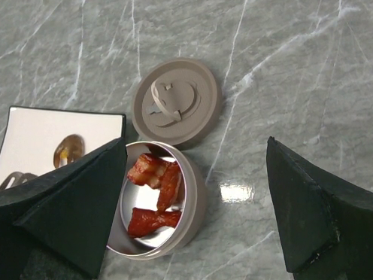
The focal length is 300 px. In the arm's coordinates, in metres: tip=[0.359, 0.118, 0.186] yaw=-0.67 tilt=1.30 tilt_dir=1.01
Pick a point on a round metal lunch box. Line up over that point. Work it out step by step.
Round metal lunch box: pixel (193, 217)
Where the gripper would land: (264, 191)
Offset right in the picture: about -0.060 m
Offset up in the picture: about -0.026 m
Picture right, in the arm's axes = (cos(yaw), sin(yaw)) = (cos(-0.67), sin(-0.67)) = (0.784, -0.621)
Picture up, in the arm's axes = (-sin(yaw), cos(yaw)) = (0.621, 0.784)
Move = offset right * picture right + offset up * picture up = -0.060 * (0.784, -0.621) + (-0.026) * (0.621, 0.784) = (-0.063, 0.017) m
Goal = tip + move = (0.359, 0.118) + (-0.063, 0.017) = (0.296, 0.135) m
Length of the move = sqrt((-0.063)^2 + 0.017^2) = 0.065 m
Already lined up (within 0.02 m)? 0.065 >= 0.02, so no
